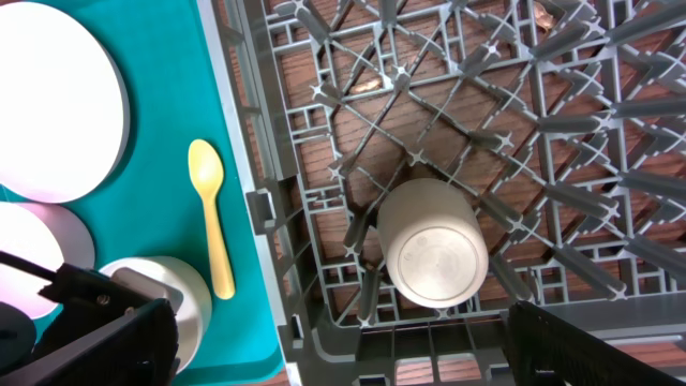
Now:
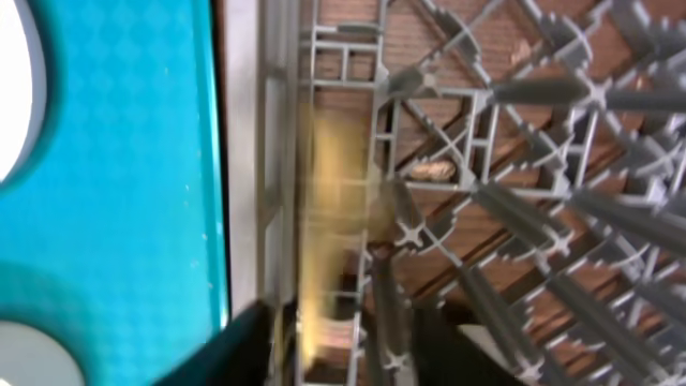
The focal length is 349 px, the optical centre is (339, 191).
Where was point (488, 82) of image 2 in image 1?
[378, 14]
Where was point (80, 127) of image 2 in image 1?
[151, 124]
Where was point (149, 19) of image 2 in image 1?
[176, 47]
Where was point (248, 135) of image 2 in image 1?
[220, 57]
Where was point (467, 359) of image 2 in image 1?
on the gripper
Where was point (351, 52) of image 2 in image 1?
[291, 26]
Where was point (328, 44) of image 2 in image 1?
[275, 24]
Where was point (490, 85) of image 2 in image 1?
[380, 15]
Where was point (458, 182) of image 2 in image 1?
[382, 85]
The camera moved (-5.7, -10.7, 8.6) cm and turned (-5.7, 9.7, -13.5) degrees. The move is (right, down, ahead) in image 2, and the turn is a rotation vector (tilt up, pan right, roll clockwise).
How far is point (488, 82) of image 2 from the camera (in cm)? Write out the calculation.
In image 1: (378, 14)
Lens distortion: small
Corrected for the turn = (378, 14) rotated by (5.7, -9.7, 13.5) degrees = (366, -21)
Parallax in x = 366 − 488 = -122 px
Pixels from centre = 366 − 339 = 27 px
Depth = (focal length × move right − pixels from centre × move ahead) / parallax = (349 × (-5.7) − 27 × 8.6) / (-122) = (-1989.3 − 232.2) / (-122) = -2221.5 / (-122) = 18.2 cm
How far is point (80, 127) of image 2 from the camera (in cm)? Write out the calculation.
In image 1: (151, 124)
Lens distortion: small
Corrected for the turn = (151, 124) rotated by (5.7, -9.7, 13.5) degrees = (88, 21)
Parallax in y = 21 − 127 = -106 px
Pixels from centre = 21 − 191 = -170 px
Depth = (focal length × move down − pixels from centre × move ahead) / parallax = (349 × (-10.7) − (-170) × 8.6) / (-106) = (-3734.3 − (-1462)) / (-106) = -2272.3 / (-106) = 21.4 cm
